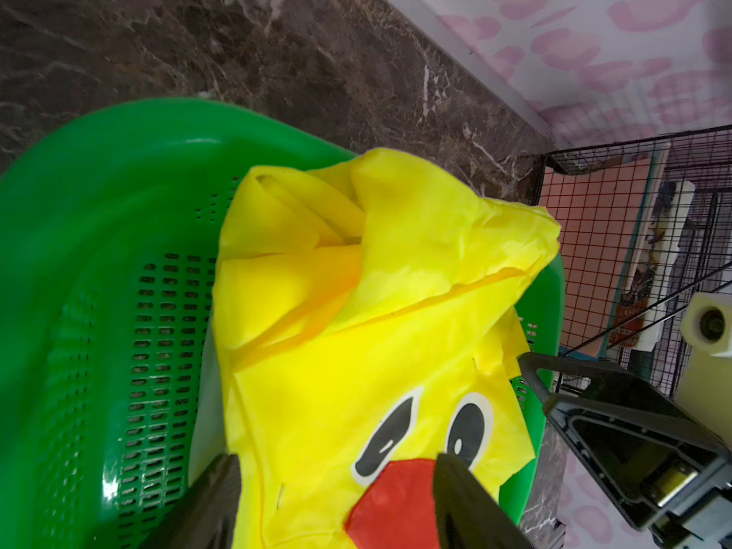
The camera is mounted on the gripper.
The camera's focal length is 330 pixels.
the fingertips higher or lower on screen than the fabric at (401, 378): Lower
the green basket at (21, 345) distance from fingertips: 9.0 cm
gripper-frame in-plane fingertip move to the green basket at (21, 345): Left: 8.1 cm; up: 3.7 cm
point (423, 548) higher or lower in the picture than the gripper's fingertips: Lower
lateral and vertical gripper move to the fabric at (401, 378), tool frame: Right: 3.1 cm; down: 2.5 cm
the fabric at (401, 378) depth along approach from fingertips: 6.4 cm
